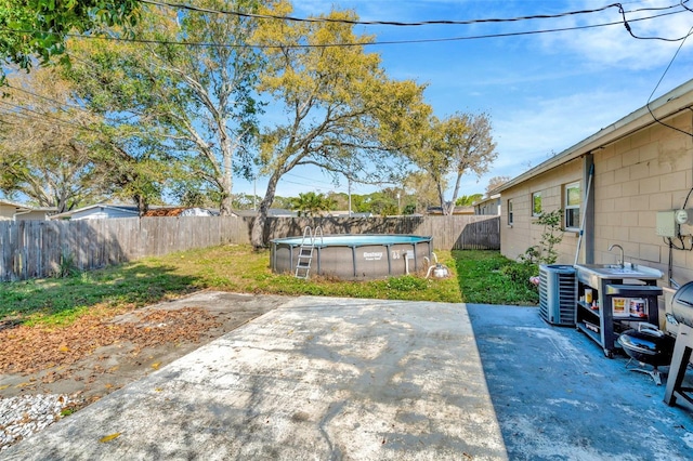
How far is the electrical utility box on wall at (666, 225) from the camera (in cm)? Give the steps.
Opposite edges: (667, 210), (667, 237)
Physical size ≈ 27.5 cm
Apparent size = 237 - 210 = 27 px
Focal length ≈ 340 px
Depth = focal length · physical size / apparent size = 340 · 27.5 / 27 = 346.3 cm
